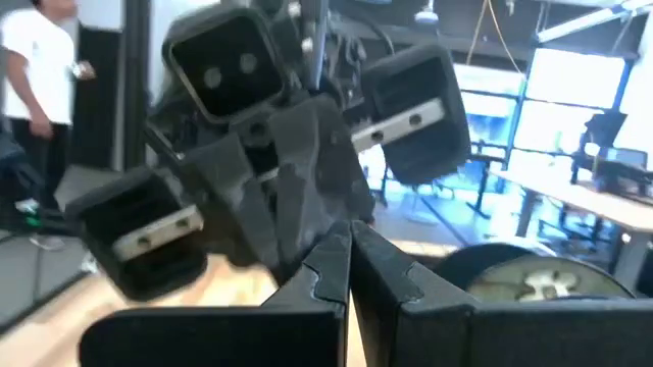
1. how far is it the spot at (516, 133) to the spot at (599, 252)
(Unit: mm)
1732
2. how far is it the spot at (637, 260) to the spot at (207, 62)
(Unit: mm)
3108
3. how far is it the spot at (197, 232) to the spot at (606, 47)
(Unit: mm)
5530
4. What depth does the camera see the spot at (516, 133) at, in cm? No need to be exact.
445
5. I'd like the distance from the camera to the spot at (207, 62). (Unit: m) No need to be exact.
0.14
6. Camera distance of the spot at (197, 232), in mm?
158
